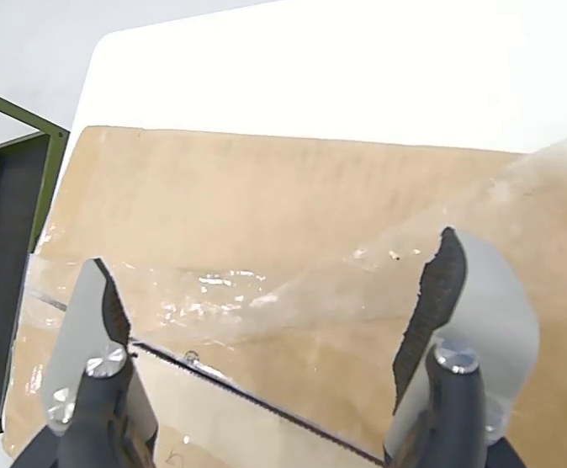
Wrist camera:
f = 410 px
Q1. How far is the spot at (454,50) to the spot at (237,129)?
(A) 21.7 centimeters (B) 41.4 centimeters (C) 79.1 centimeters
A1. A

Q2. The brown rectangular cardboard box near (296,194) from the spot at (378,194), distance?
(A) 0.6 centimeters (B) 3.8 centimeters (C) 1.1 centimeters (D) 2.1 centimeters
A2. B

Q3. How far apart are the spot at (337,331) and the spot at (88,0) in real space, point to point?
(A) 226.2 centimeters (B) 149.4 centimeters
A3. A

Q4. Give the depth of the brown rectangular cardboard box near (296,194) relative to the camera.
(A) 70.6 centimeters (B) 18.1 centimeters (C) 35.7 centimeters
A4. B

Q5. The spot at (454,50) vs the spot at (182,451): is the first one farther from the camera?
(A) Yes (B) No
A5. A

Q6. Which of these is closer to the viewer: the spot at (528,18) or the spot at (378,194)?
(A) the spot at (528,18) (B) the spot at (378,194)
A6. B

